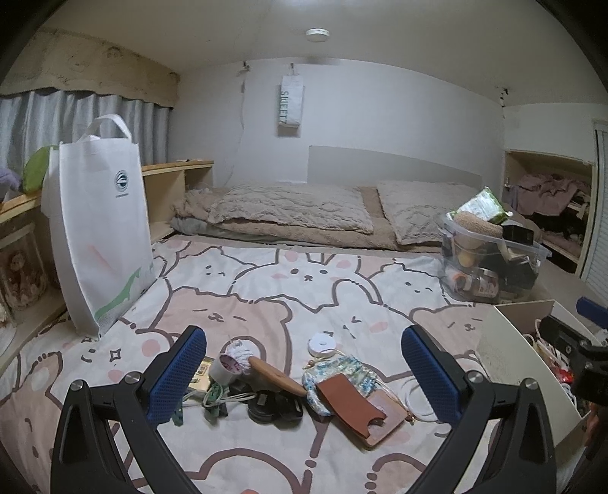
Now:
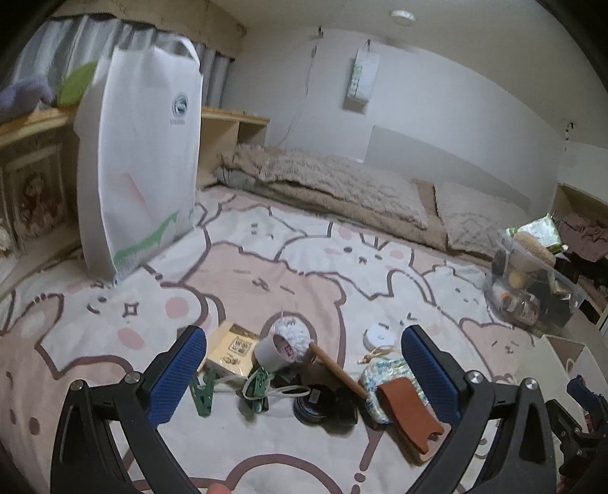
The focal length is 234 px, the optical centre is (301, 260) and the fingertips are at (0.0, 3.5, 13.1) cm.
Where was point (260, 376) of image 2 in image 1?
[214, 388]
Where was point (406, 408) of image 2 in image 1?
[343, 400]
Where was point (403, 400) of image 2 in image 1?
[339, 393]
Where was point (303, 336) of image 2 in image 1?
[249, 353]
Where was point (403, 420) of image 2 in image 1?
[341, 410]
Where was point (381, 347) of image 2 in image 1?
[322, 352]
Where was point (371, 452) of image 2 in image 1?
[320, 441]
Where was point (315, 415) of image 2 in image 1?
[265, 415]
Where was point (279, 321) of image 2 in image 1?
[229, 345]
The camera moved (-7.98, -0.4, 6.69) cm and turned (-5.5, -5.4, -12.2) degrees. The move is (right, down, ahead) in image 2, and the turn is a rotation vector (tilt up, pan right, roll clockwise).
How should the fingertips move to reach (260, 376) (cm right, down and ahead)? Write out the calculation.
Same point in image 1: (214, 388)
Lens distortion: too large to triangulate
Depth by eye ≈ 23.5 cm
Right of the camera ≈ -4.6 cm
Down from the camera ≈ 12.8 cm
From the fingertips = (right, down, depth) − fingertips = (-4.6, 12.8, 23.5) − (0.0, 3.5, 13.1) = (-4.6, 9.3, 10.4) cm
If I closed now, would that point be between the fingertips? no
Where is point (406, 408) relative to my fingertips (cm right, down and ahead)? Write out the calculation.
Same point in image 1: (343, 400)
Lens distortion: too large to triangulate
Depth by eye ≈ 21.4 cm
Right of the camera ≈ 12.3 cm
Down from the camera ≈ 17.3 cm
From the fingertips = (right, down, depth) − fingertips = (12.3, 17.3, 21.4) − (0.0, 3.5, 13.1) = (12.3, 13.8, 8.3) cm
If I closed now, would that point be between the fingertips? no
